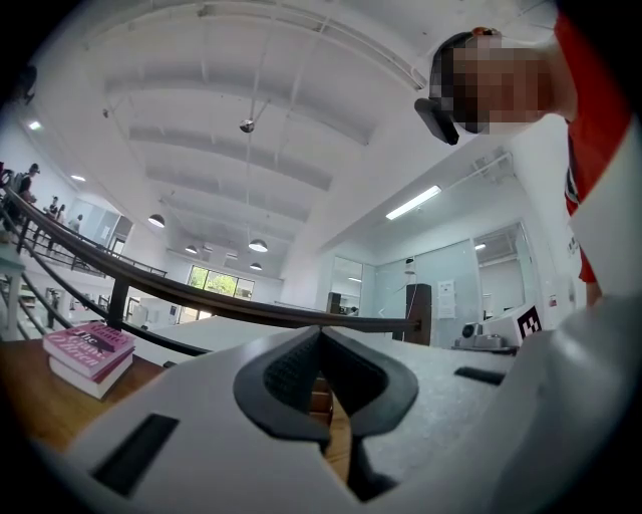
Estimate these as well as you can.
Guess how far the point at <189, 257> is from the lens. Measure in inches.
225.2 in
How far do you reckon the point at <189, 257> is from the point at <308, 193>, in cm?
632.3 cm
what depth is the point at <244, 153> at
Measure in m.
2.759 m
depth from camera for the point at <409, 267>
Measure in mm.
1010 mm
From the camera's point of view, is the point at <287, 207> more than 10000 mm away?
Nope
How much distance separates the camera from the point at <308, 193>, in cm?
389.9 cm
